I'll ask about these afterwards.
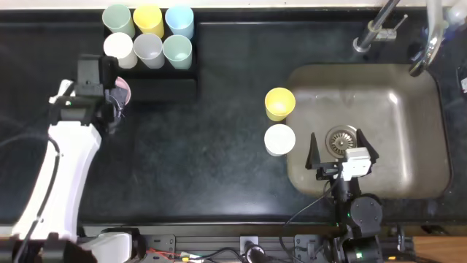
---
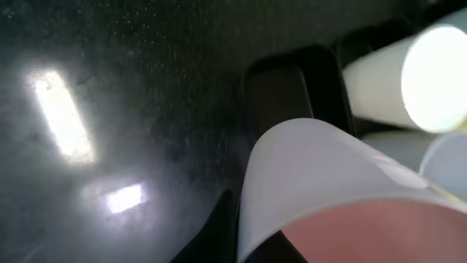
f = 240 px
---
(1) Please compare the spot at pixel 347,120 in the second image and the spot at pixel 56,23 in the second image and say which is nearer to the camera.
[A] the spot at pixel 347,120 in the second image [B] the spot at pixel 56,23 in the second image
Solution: B
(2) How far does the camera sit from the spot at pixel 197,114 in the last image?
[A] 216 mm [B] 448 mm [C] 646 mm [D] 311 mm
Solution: A
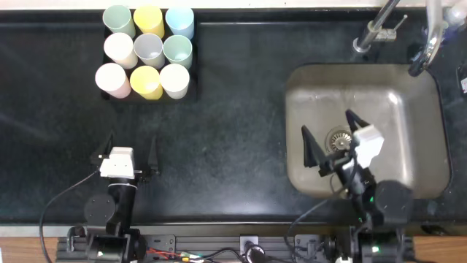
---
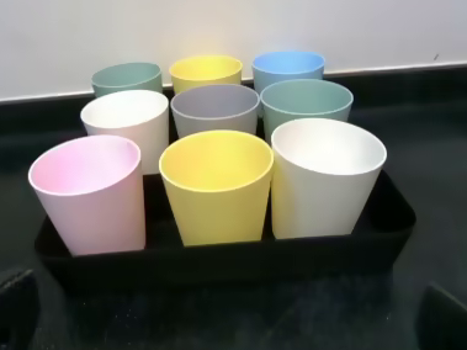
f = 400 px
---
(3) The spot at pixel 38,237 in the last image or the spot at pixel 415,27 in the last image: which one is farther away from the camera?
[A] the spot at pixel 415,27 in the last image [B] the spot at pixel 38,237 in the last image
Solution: A
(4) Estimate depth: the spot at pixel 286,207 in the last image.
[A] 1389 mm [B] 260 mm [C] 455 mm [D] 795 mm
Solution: B
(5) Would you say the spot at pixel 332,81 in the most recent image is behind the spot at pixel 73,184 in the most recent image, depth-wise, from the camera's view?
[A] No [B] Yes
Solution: B
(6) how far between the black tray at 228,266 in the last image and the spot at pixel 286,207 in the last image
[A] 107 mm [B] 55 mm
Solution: B
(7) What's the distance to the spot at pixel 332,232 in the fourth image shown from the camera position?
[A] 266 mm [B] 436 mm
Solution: A
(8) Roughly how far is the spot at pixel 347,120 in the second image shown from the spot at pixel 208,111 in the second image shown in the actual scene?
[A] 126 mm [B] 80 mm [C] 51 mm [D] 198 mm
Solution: A
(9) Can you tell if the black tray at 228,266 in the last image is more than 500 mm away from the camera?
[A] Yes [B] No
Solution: B
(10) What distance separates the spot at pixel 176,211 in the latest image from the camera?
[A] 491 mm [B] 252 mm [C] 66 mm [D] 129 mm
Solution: B
